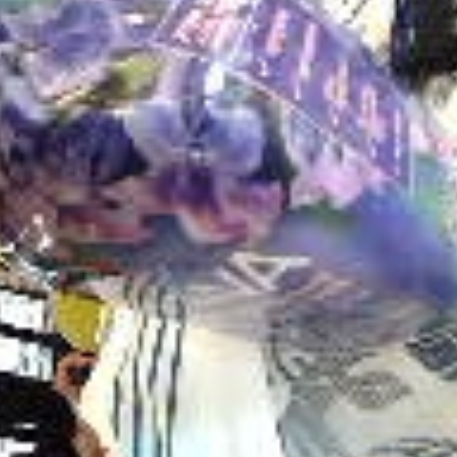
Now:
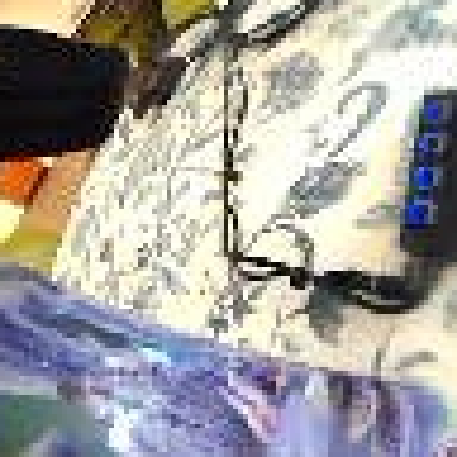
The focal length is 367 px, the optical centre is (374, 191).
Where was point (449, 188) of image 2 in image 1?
[427, 16]
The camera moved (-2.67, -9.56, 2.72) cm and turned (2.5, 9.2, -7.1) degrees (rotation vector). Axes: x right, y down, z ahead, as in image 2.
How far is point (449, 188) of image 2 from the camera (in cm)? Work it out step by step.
In image 1: (427, 16)
Lens distortion: too large to triangulate
Depth by eye ≈ 18.0 cm
